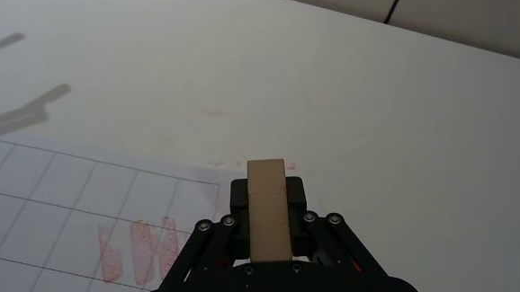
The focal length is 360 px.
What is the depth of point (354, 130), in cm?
31.1
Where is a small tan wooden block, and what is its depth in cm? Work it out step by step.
Position in the image: (271, 245)
Opposite edges: (249, 211), (287, 209)
Size in pixels = √((287 − 249)² + (211 − 209)²) = 38 px
True size ≈ 1.6 cm
Depth = focal length × true size / size in pixels = 360 × 1.6 / 38 = 15.2 cm
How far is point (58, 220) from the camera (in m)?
0.25
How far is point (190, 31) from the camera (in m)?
0.36
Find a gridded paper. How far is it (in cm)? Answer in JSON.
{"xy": [76, 234], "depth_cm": 24.5}
